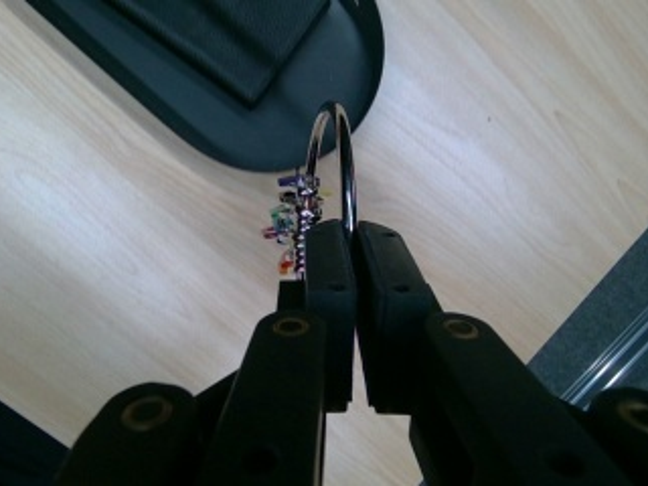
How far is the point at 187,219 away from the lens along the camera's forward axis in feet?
1.014

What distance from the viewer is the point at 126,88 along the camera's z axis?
0.292 m

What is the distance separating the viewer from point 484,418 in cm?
5.3

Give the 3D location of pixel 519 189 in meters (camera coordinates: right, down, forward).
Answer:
(0.148, -0.041, 0.338)

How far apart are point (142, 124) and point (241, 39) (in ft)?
0.291

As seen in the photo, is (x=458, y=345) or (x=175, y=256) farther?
(x=175, y=256)

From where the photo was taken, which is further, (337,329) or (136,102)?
(136,102)

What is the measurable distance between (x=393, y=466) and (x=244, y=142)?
0.278 meters

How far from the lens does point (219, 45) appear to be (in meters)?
0.288

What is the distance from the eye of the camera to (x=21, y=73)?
11.15 inches

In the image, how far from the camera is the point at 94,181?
29.8 centimetres

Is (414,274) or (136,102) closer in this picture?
(414,274)

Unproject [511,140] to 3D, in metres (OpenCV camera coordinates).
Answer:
(0.140, -0.077, 0.332)

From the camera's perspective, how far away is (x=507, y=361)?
0.065 meters

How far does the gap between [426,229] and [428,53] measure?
0.416 feet

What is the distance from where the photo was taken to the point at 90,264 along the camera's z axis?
30.4cm

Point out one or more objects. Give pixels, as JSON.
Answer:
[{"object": "ring", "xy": [337, 165]}]

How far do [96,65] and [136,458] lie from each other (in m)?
0.308
